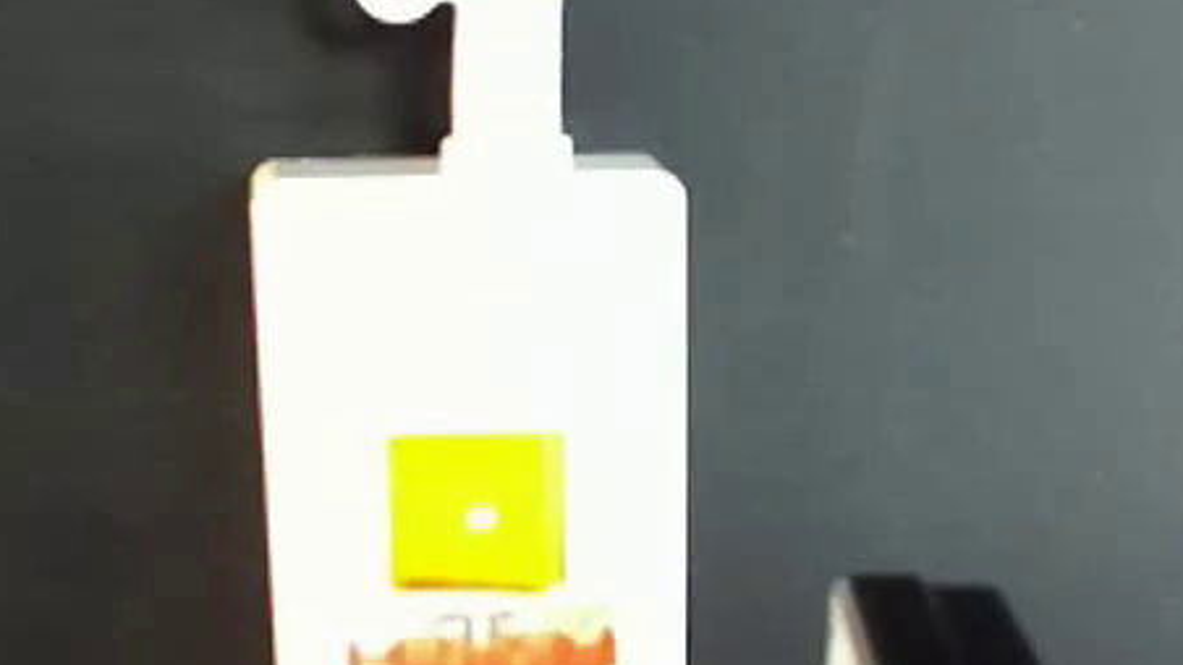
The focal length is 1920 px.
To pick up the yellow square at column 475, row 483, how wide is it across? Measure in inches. 0.8
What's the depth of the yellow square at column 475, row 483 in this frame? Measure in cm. 22.6
